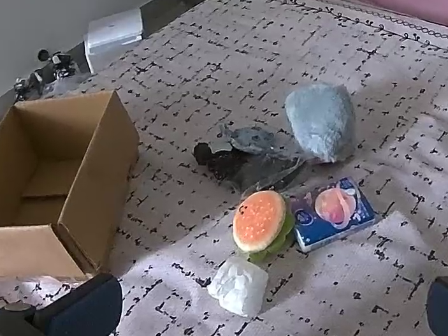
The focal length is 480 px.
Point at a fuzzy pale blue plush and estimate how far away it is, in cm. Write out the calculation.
Pixel: (321, 113)
Edge pixels: (311, 84), (337, 162)
Size in the image = sqrt((337 - 311)^2 + (162 - 84)^2) = 82 px
Real size: about 8.8 cm
Distance = focal length * real size / size in the image = 480 * 8.8 / 82 = 51.5 cm
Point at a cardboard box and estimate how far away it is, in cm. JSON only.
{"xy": [41, 202], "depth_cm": 53.0}
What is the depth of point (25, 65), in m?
1.482
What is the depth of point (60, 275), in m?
0.424
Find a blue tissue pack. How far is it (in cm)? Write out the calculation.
Pixel: (331, 211)
Edge pixels: (296, 226), (365, 196)
Size in the image = sqrt((365 - 296)^2 + (226 - 196)^2) = 75 px
Real size: about 7.0 cm
Distance = focal length * real size / size in the image = 480 * 7.0 / 75 = 44.8 cm
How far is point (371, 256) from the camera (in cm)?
41.6
